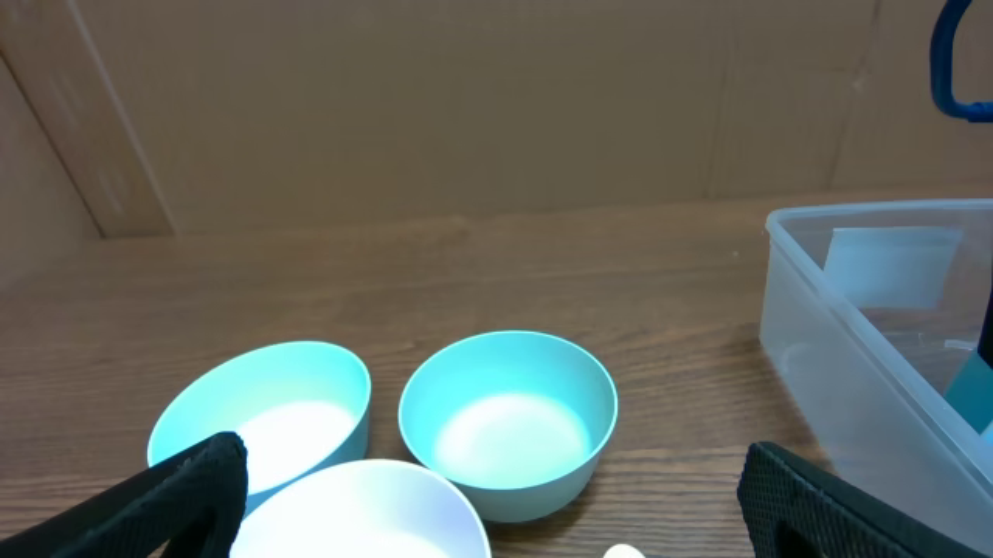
(1) How distant is the light-blue cup near [508, 402] from the gripper fingertips? Give it in centimetres. Digits only.
Solution: 24.1
